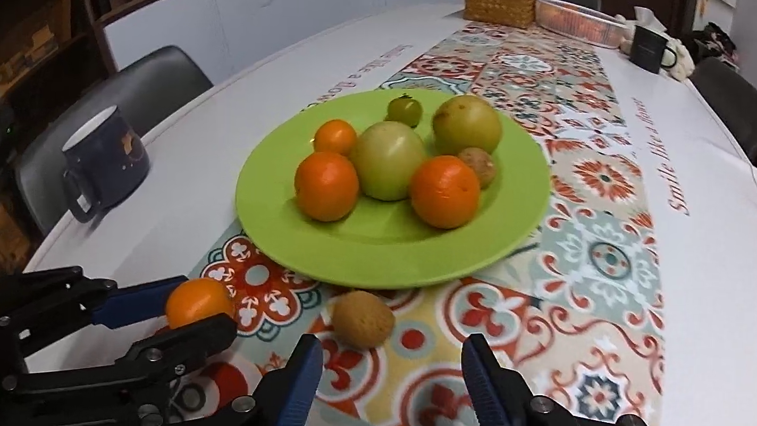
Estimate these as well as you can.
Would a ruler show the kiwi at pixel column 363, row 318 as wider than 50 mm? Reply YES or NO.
NO
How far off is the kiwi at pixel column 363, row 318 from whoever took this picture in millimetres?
approximately 138 mm
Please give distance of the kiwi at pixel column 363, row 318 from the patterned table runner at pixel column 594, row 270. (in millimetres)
approximately 139 mm
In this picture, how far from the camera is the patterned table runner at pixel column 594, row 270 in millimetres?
approximately 171 mm
